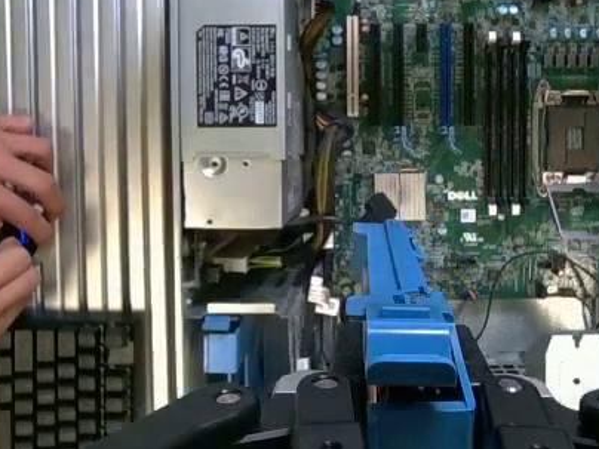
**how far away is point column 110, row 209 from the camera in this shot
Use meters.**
0.559 m.

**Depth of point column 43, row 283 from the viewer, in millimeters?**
572 mm.

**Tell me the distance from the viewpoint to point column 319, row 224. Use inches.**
17.4 in.

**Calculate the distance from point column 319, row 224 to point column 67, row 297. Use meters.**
0.272 m.

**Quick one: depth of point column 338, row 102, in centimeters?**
50.4 cm.

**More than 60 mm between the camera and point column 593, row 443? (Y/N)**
Y.

